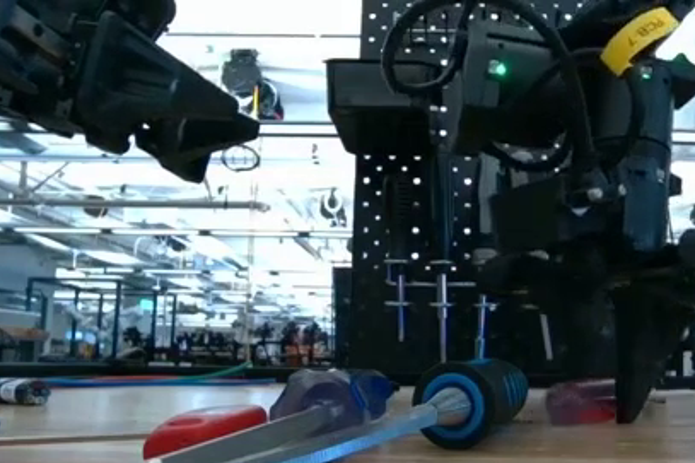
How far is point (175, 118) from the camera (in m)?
0.31
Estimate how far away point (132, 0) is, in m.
0.34
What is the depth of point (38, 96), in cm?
27.8
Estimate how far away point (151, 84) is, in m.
0.31
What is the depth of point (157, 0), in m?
0.36
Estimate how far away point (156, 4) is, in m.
0.36
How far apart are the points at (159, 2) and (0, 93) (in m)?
0.11
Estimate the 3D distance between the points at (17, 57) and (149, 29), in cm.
10.5
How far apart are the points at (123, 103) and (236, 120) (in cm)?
6.3
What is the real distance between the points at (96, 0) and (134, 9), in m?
0.03
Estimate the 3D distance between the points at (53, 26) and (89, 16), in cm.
2.0
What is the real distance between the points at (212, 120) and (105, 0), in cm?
8.8
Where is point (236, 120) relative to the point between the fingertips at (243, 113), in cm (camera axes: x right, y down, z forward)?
-0.9, -0.1, 1.5
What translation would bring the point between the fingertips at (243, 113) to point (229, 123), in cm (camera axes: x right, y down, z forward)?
-1.4, 0.1, 1.6
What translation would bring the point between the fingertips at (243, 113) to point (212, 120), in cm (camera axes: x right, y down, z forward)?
-2.6, -0.3, 2.1
